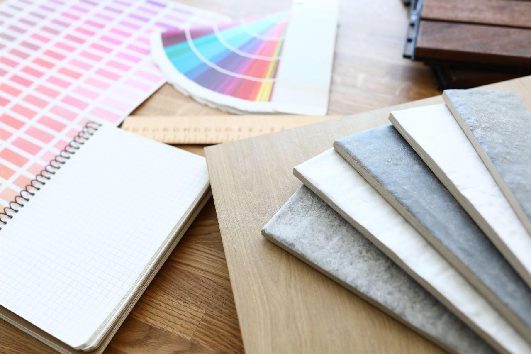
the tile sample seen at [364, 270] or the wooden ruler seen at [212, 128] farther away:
The wooden ruler
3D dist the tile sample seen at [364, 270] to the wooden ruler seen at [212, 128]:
7in
